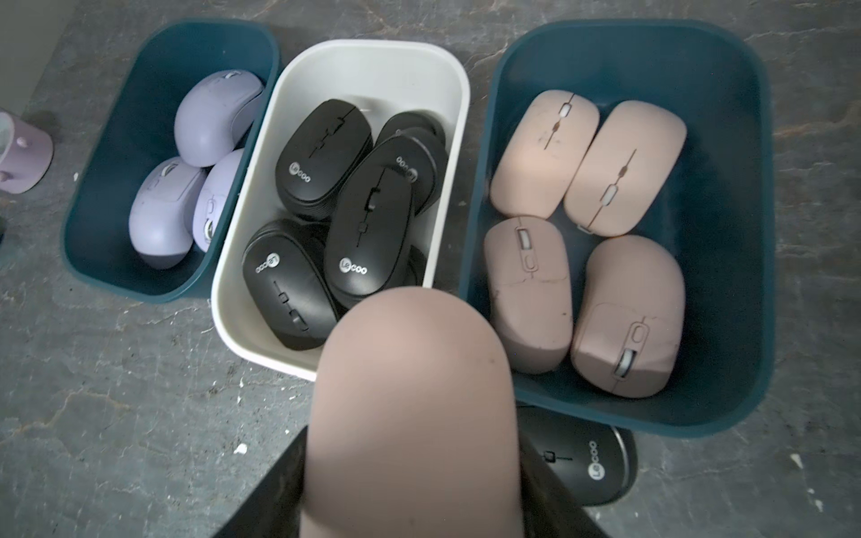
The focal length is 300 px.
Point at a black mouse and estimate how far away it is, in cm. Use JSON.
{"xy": [330, 142], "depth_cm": 23.9}
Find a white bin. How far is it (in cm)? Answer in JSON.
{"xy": [393, 77], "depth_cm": 25.9}
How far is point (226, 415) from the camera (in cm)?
27.4
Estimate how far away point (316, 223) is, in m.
0.266
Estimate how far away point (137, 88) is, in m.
0.293
